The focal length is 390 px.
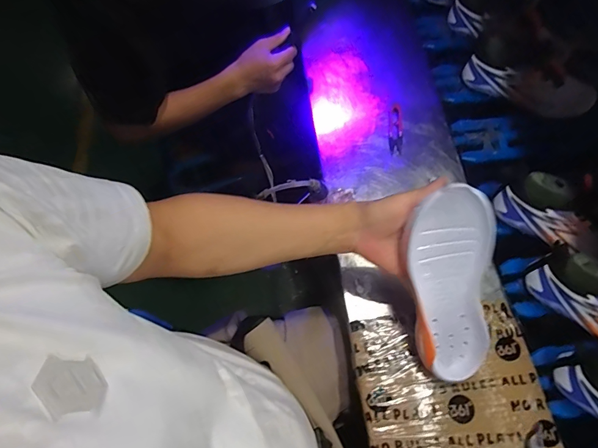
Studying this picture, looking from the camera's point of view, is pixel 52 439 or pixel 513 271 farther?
pixel 513 271

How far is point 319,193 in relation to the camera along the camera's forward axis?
54.9 cm

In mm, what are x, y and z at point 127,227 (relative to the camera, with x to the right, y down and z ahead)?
(-140, 3, 333)

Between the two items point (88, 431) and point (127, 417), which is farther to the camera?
point (127, 417)

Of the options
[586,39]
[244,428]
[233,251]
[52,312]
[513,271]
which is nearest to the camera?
[52,312]

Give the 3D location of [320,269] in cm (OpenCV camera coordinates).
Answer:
(7.3, 14.5, 125.4)

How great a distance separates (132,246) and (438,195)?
0.302 meters

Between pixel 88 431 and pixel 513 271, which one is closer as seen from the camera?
pixel 88 431

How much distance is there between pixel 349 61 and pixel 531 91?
339mm

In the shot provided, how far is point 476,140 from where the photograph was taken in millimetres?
705

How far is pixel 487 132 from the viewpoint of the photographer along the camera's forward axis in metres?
0.709

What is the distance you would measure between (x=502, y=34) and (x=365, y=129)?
12.13 inches

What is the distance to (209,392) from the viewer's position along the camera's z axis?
1.051ft

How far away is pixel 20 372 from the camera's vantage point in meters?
0.189

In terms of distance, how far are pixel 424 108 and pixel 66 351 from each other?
650 millimetres

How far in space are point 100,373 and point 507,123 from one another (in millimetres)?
755

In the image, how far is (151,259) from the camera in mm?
413

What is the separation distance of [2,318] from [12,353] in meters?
0.018

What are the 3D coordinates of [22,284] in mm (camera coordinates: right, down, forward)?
(-144, 32, 213)

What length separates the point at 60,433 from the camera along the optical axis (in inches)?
7.41

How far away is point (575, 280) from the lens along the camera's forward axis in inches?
20.15

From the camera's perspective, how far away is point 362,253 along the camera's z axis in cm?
47.8

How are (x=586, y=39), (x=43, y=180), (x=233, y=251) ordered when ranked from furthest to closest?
(x=586, y=39) → (x=233, y=251) → (x=43, y=180)
